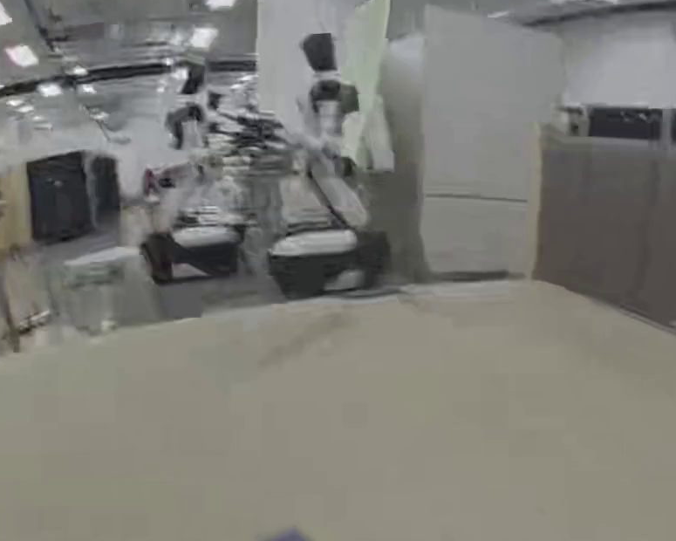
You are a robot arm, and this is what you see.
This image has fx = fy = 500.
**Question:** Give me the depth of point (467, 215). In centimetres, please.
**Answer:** The depth is 314.7 cm.

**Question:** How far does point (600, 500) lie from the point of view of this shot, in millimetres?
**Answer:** About 322 mm from the camera.

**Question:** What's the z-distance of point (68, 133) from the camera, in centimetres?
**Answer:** The depth is 675.8 cm.

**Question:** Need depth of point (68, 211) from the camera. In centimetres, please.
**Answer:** About 686.5 cm.

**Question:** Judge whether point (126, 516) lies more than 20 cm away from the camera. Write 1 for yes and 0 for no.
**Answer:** 1

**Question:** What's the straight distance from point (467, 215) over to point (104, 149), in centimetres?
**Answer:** Best guess: 590.1 cm.

